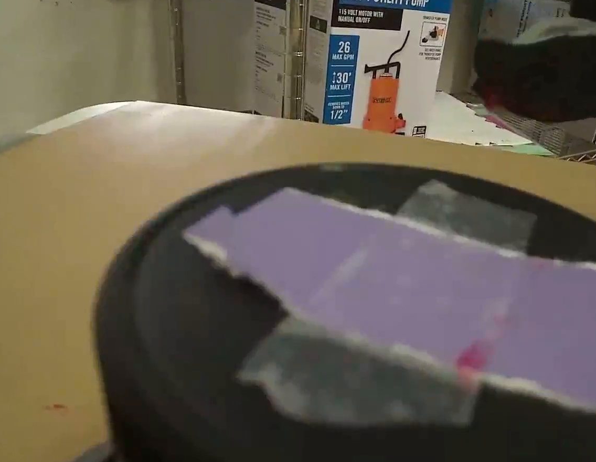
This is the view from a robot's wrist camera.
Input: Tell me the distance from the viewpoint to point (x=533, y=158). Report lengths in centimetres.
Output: 37.1 centimetres
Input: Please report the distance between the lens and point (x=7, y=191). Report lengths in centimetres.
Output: 26.5 centimetres
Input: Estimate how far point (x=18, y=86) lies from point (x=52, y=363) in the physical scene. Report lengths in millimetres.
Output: 896 millimetres
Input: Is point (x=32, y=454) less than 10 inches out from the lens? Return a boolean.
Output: true
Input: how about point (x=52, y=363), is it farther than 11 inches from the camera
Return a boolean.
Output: false
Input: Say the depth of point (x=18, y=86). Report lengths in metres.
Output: 0.902 metres
